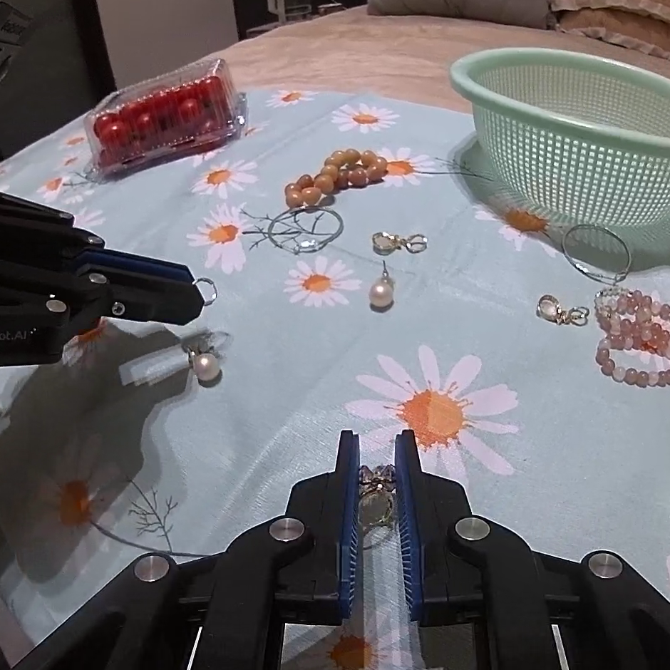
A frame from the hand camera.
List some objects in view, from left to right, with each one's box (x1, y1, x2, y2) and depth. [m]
- clear plastic tomato container: [85, 58, 246, 177]; 0.351 m
- pearl earring: [188, 349, 222, 384]; 0.186 m
- orange bead bracelet: [284, 149, 388, 209]; 0.286 m
- silver clasp jewelry: [358, 465, 396, 530]; 0.140 m
- pearl earring: [369, 262, 394, 311]; 0.217 m
- silver clasp jewelry: [372, 232, 428, 255]; 0.244 m
- silver clasp jewelry: [537, 294, 589, 326]; 0.204 m

